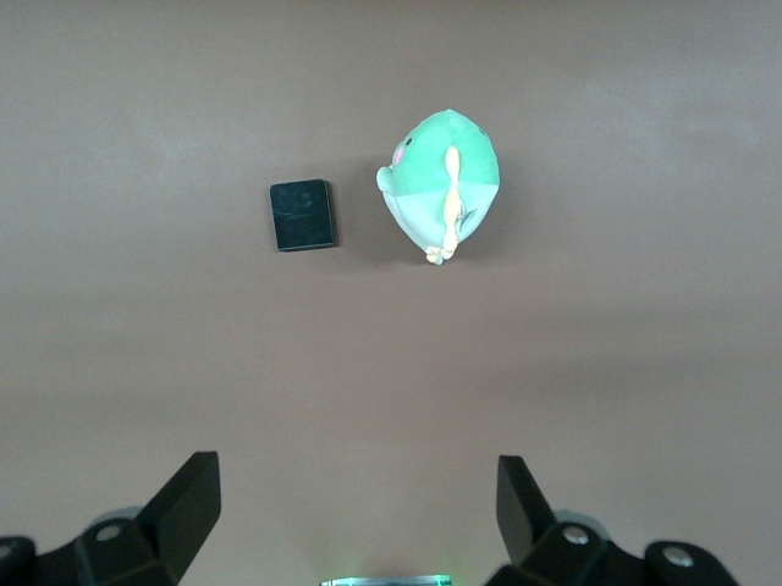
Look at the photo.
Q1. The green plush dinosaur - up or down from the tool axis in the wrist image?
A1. Up

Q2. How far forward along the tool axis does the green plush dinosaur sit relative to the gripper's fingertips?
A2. 28 cm

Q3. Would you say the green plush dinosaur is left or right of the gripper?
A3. Right

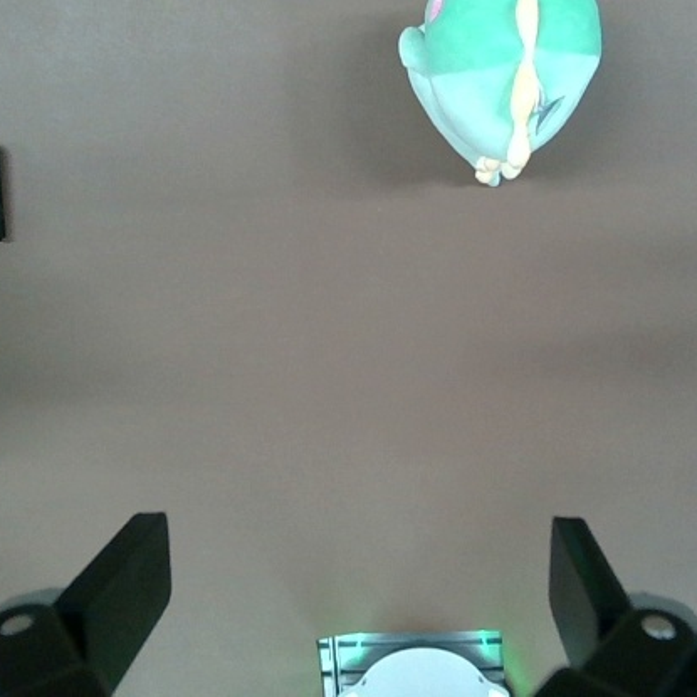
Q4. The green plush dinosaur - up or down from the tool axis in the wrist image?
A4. Up

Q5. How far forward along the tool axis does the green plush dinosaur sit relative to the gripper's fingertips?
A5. 21 cm

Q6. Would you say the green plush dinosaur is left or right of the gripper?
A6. Right

